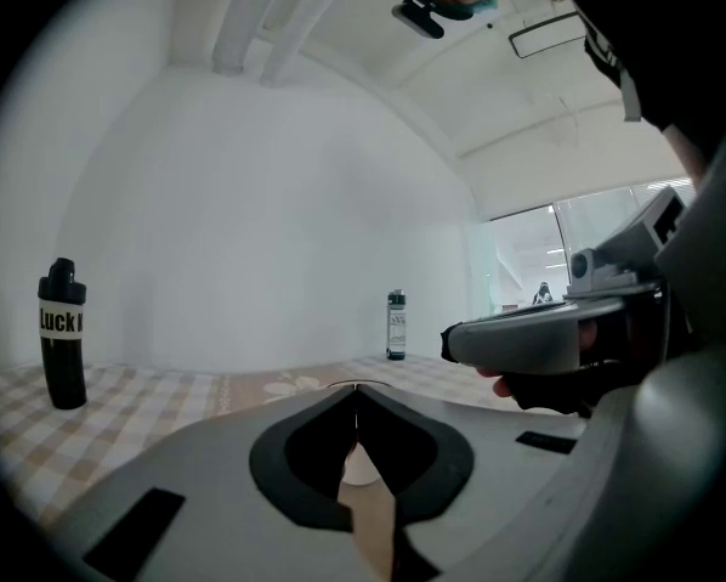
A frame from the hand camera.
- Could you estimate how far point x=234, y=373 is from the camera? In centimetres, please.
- Roughly 39.4 cm.
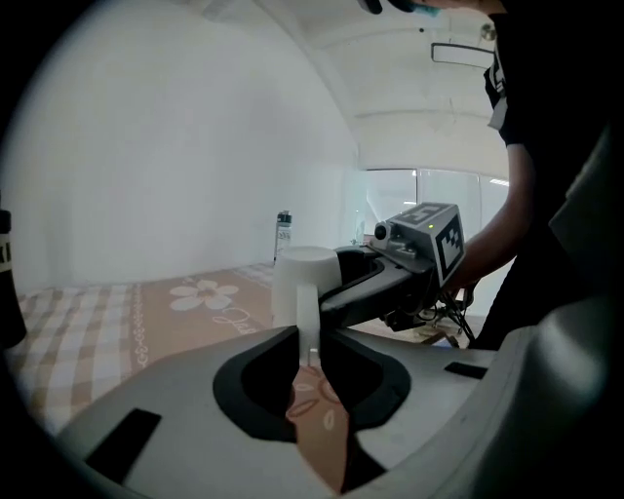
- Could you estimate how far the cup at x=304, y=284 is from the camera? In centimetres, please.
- Roughly 10.9 cm.
